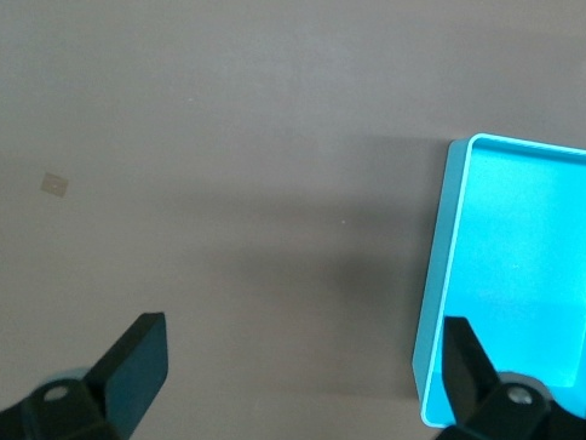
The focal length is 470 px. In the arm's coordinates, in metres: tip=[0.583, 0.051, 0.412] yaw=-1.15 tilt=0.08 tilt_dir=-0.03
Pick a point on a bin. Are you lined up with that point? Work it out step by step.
Bin: pixel (435, 266)
Where the gripper would land: (316, 192)
Gap right in the picture ≈ 0.137 m
Gap up in the picture ≈ -0.084 m
Picture right, in the arm's axes = (cos(yaw), sin(yaw)) = (cos(-1.15), sin(-1.15)) = (0.408, -0.913)
Picture up, in the arm's axes = (-sin(yaw), cos(yaw)) = (0.913, 0.408)
Move = gap right · picture right + gap up · picture up = 0.137 · (0.408, -0.913) + (-0.084) · (0.913, 0.408) = (-0.021, -0.159) m
Target = tip + move = (0.583, 0.051) + (-0.021, -0.159) = (0.562, -0.108) m
Distance to move = √((-0.021)² + (-0.159)²) = 0.160 m
Lined up (within 0.02 m)? 0.160 ≥ 0.02, so no
